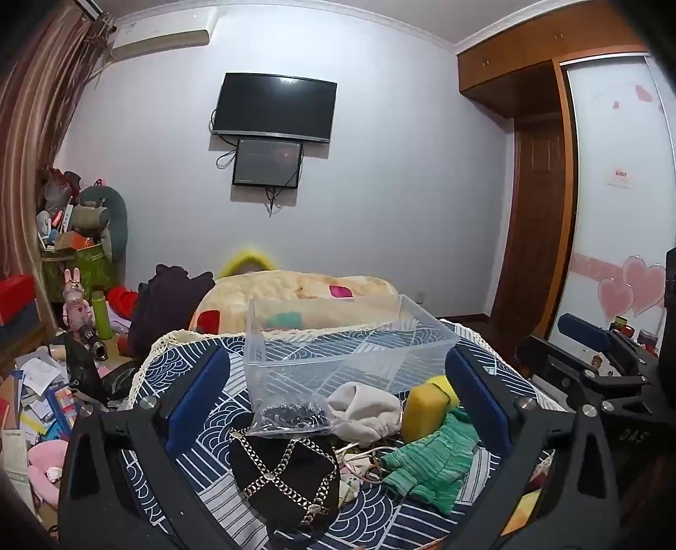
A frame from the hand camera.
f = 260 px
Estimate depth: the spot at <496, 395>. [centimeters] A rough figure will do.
7 centimeters
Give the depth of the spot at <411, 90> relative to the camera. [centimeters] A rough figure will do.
153 centimeters
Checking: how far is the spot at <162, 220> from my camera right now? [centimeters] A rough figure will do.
135 centimeters
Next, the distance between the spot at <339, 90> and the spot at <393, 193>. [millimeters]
815 millimeters
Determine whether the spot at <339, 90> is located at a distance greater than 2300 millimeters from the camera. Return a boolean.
false
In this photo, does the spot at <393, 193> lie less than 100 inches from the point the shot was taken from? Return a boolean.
true
